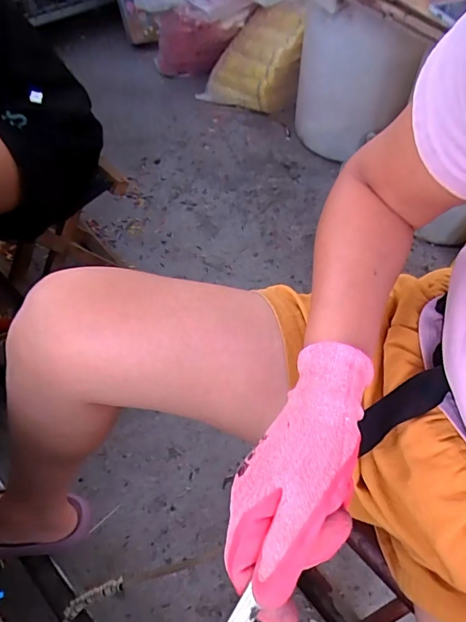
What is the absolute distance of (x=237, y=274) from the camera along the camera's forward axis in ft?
3.713

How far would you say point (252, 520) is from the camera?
0.239 metres

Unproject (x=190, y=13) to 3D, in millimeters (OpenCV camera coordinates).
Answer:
(-110, -778, 1250)

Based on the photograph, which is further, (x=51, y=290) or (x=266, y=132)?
(x=266, y=132)

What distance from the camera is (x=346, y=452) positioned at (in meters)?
0.238

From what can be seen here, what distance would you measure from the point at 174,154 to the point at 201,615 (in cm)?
114.9

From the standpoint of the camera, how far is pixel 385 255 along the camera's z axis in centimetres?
33.7

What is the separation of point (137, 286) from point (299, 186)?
3.293 feet

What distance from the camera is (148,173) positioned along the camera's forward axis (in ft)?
4.293

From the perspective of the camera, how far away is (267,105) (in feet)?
4.644

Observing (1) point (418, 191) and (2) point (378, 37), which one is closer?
(1) point (418, 191)

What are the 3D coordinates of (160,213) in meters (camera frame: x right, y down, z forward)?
(-0.190, -0.254, 1.232)

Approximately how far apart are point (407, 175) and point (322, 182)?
1.025 meters

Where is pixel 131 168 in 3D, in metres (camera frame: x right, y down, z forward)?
(-0.277, -0.393, 1.303)

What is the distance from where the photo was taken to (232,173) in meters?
1.300

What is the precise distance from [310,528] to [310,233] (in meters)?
1.035

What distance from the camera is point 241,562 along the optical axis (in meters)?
0.242

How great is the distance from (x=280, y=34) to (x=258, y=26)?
0.062 metres

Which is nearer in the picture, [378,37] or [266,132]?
[378,37]

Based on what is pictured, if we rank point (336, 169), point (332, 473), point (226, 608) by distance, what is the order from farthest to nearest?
point (336, 169) → point (226, 608) → point (332, 473)

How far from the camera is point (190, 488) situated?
0.841 meters

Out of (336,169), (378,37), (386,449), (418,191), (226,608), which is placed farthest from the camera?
(336,169)

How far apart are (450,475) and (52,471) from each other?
393 millimetres
